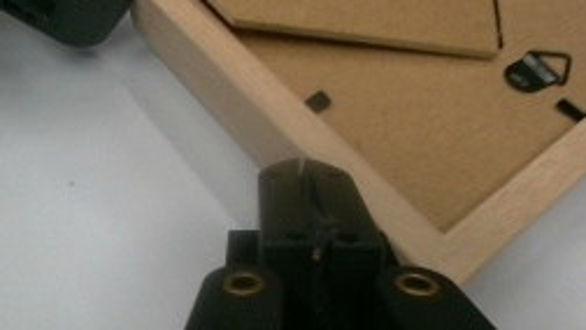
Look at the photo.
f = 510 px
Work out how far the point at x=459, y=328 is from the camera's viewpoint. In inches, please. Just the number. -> 2.4
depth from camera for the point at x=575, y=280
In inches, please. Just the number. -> 5.2
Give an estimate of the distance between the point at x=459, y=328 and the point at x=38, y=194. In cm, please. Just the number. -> 11.4
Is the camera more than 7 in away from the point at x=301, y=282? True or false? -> False
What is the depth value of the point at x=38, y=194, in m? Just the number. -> 0.132
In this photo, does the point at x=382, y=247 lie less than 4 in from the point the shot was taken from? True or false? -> True
